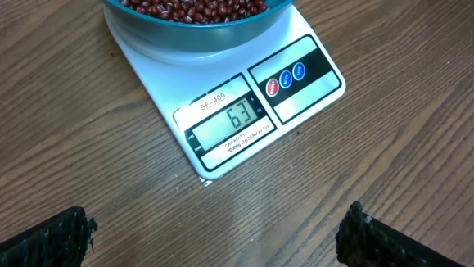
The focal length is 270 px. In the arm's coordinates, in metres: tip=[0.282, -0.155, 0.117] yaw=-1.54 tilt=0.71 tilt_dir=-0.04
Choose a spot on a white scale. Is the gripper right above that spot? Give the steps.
White scale: pixel (233, 95)
Going straight down, the gripper lands at: (209, 208)
Offset right in the image ≈ 0.018 m
Offset up in the image ≈ 0.090 m
Image right, in the arm's axes = (cos(yaw), sin(yaw)) = (cos(-1.54), sin(-1.54)) = (0.031, -1.000)
Image up, in the arm's axes = (-sin(yaw), cos(yaw)) = (1.000, 0.031)
Move = offset right · image right + offset up · image up = 0.018 · (0.031, -1.000) + 0.090 · (1.000, 0.031) = (0.091, -0.015) m
Target = tip + move = (0.282, -0.155) + (0.091, -0.015) = (0.373, -0.170) m
Length of the move = √(0.091² + (-0.015)²) = 0.092 m
Lined up (within 0.02 m)? 0.092 ≥ 0.02, so no
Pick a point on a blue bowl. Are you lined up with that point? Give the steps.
Blue bowl: pixel (196, 38)
Going straight down, the gripper lands at: (209, 208)
Offset right in the image ≈ -0.011 m
Offset up in the image ≈ 0.098 m
Image right, in the arm's axes = (cos(yaw), sin(yaw)) = (cos(-1.54), sin(-1.54)) = (0.031, -1.000)
Image up, in the arm's axes = (-sin(yaw), cos(yaw)) = (1.000, 0.031)
Move = offset right · image right + offset up · image up = -0.011 · (0.031, -1.000) + 0.098 · (1.000, 0.031) = (0.098, 0.014) m
Target = tip + move = (0.282, -0.155) + (0.098, 0.014) = (0.380, -0.141) m
Length of the move = √(0.098² + 0.014²) = 0.099 m
Lined up (within 0.02 m)? 0.099 ≥ 0.02, so no
